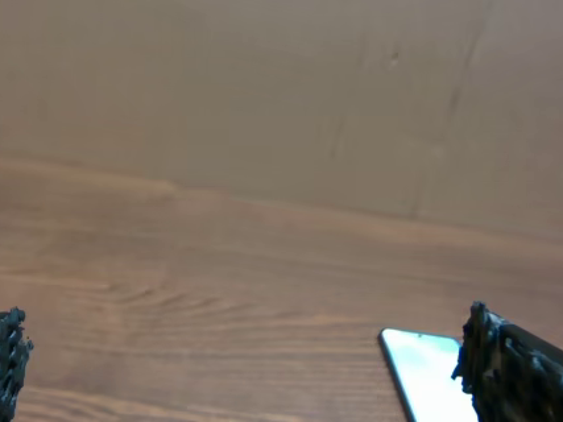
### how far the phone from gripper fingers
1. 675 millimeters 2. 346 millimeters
2

